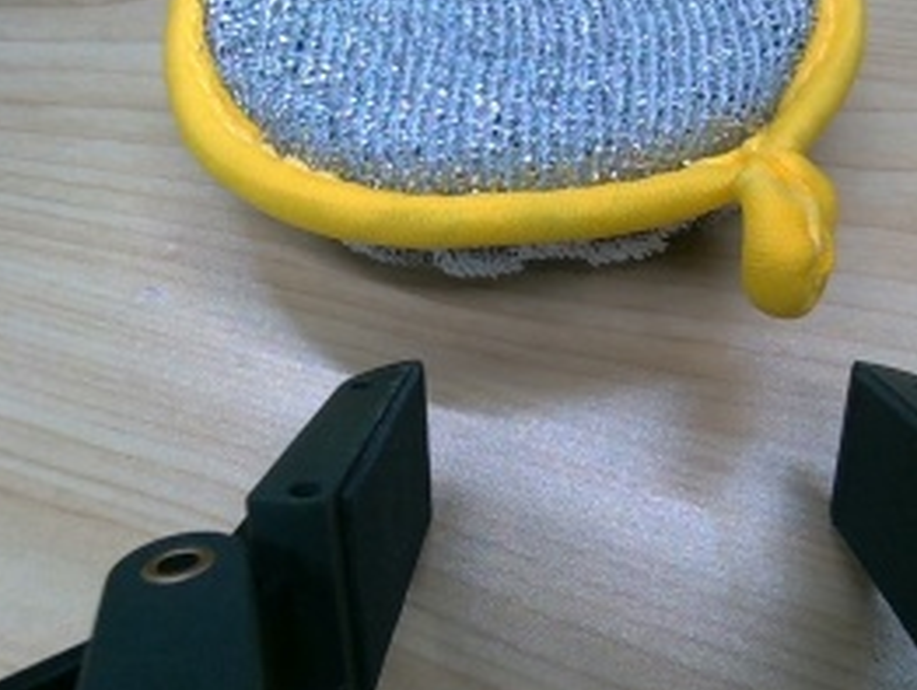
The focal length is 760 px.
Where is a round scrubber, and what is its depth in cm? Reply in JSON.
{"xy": [484, 120], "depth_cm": 10.5}
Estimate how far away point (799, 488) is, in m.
0.111
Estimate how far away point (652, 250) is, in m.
0.119
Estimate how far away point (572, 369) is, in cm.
12.0
